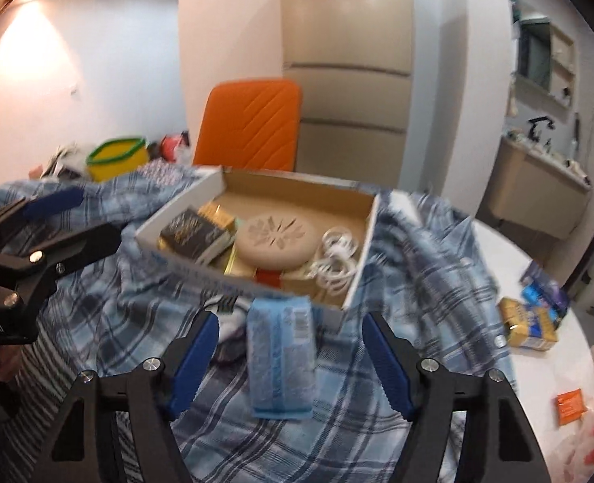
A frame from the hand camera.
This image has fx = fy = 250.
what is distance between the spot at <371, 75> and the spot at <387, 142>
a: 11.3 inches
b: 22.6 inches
a
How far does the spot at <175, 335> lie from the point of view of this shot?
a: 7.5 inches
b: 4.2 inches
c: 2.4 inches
a
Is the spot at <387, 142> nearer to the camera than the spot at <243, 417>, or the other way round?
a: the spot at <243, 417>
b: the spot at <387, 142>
a
